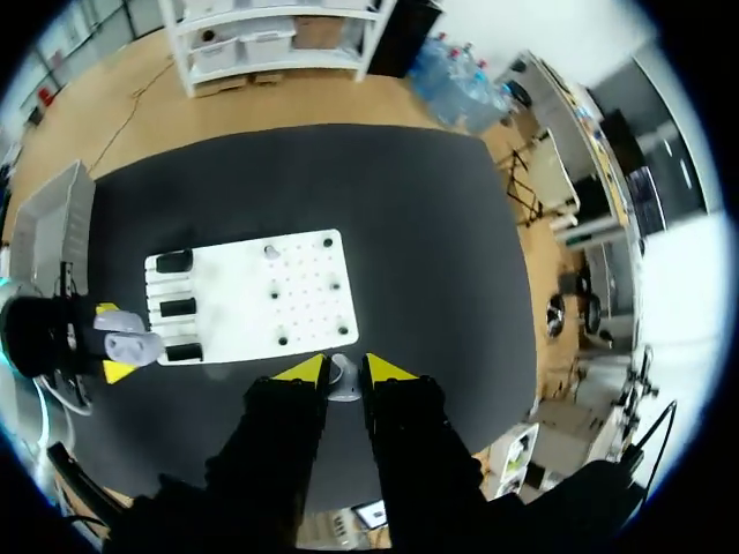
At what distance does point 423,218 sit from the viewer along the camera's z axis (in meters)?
0.379

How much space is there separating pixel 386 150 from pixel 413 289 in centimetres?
23.7

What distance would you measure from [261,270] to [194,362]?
16.5 centimetres

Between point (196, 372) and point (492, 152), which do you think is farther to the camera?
point (492, 152)

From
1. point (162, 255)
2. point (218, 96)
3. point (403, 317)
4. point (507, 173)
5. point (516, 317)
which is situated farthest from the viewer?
point (507, 173)

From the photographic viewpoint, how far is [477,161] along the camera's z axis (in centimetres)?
43.6

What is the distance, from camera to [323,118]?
1211mm

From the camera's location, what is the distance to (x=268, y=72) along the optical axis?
111.9 cm

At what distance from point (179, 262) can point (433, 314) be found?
1.212ft

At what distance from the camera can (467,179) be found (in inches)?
16.44

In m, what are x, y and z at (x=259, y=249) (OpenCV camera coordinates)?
(-0.126, -0.025, 0.308)

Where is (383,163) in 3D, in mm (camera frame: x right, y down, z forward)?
(50, -176, 377)

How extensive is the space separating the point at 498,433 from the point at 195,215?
2.263 feet

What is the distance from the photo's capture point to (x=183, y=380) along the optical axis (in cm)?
25.7

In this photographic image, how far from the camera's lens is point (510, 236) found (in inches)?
16.88

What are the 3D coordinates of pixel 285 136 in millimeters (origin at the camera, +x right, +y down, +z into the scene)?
(-111, -216, 347)

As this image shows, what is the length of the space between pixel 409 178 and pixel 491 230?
0.191 metres

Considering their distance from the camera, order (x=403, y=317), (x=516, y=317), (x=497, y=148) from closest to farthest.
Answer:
(x=403, y=317), (x=516, y=317), (x=497, y=148)

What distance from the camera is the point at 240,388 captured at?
0.279 m

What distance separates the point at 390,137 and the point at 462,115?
1.319 metres

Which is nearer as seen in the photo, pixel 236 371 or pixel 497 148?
pixel 236 371

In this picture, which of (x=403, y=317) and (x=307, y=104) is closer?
(x=403, y=317)

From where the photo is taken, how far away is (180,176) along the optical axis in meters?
0.298
